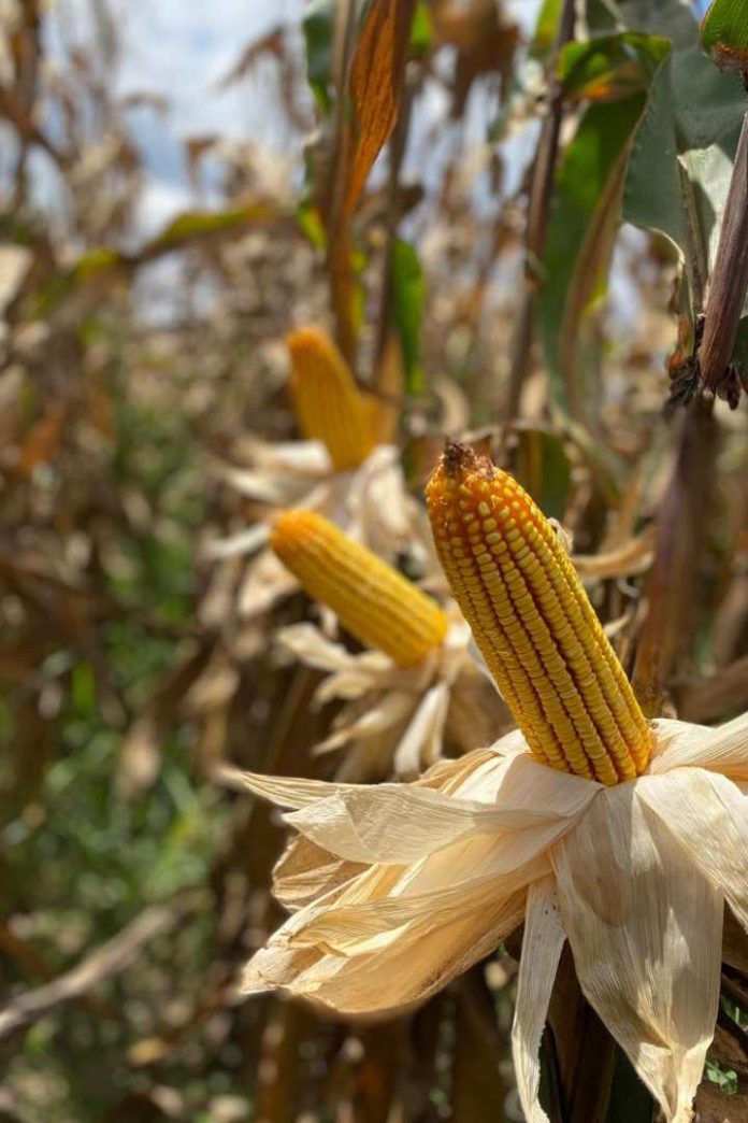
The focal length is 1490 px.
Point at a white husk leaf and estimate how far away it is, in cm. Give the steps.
Location: (422, 733)
Edge pixels: (405, 775), (445, 683)
Size in the image = √((445 - 405)² + (775 - 683)²) = 100 px
Actual size ≈ 6.0 cm
Distance = focal length · actual size / size in the image = 1490 · 6.0 / 100 = 89.4 cm
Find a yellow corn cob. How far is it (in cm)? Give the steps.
Location: (534, 622)
Edge pixels: (446, 451), (618, 781)
Size in the image = √((618 - 446)² + (781 - 451)²) = 372 px
Actual size ≈ 16.8 cm
Distance = focal length · actual size / size in the image = 1490 · 16.8 / 372 = 67.3 cm
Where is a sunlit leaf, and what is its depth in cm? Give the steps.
Location: (584, 232)
Edge pixels: (557, 403), (610, 102)
Size in the image = √((610 - 557)² + (403 - 102)²) = 306 px
Actual size ≈ 19.9 cm
Distance = focal length · actual size / size in the image = 1490 · 19.9 / 306 = 96.9 cm
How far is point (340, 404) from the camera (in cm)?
113.6
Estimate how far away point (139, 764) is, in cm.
145.2
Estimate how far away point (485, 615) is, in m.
0.672
